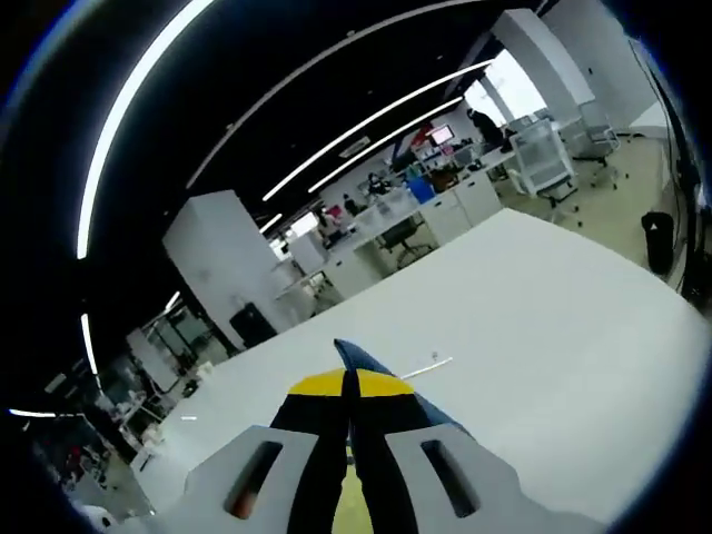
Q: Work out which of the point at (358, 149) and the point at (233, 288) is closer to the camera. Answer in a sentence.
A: I'd say the point at (233, 288).
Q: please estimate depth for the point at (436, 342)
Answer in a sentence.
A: I'd say 0.48 metres.
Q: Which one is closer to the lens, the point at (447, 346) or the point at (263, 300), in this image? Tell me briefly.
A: Should be the point at (447, 346).
